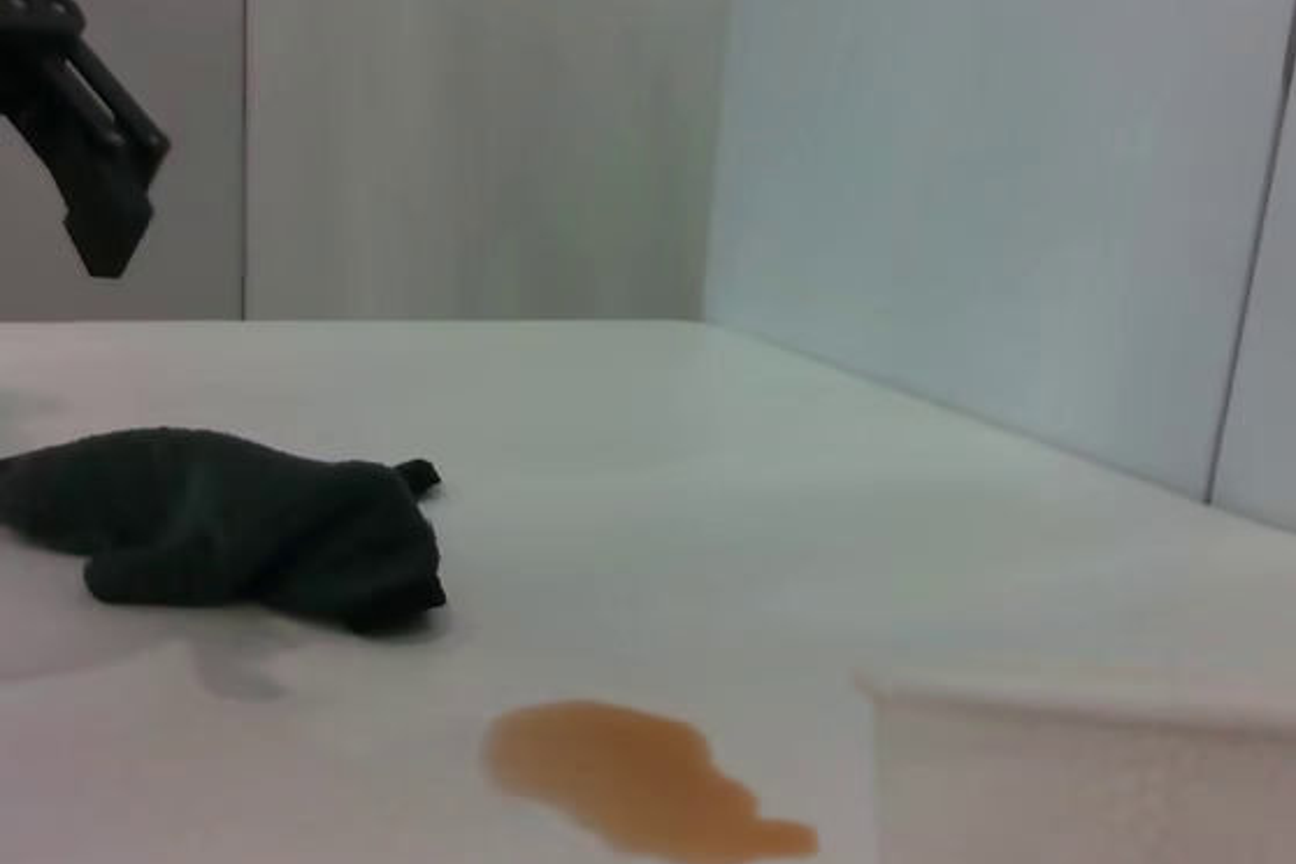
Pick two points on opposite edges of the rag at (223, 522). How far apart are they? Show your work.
Actual size ≈ 4.7 cm
Endpoints: (213, 607), (234, 436)
Apparent size = √((234 − 213)² + (607 − 436)²) = 172 px
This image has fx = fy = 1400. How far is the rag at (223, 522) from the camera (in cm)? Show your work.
Distance from the camera = focal length × actual size / apparent size = 1400 × 4.7 / 172 = 38.3 cm
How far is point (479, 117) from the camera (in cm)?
136.6
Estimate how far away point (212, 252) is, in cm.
171.4
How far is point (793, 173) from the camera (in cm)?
78.5
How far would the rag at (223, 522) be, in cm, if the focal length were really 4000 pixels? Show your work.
Distance from the camera = focal length × actual size / apparent size = 4000 × 4.7 / 172 = 109.3 cm
